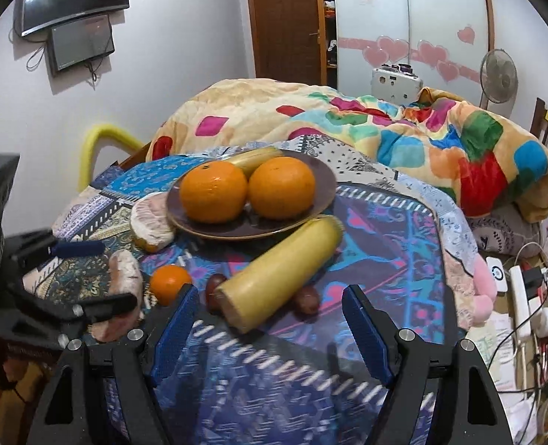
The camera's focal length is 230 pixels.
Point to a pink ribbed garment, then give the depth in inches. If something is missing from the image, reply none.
none
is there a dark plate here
Yes.
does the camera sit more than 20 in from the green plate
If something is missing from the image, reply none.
none
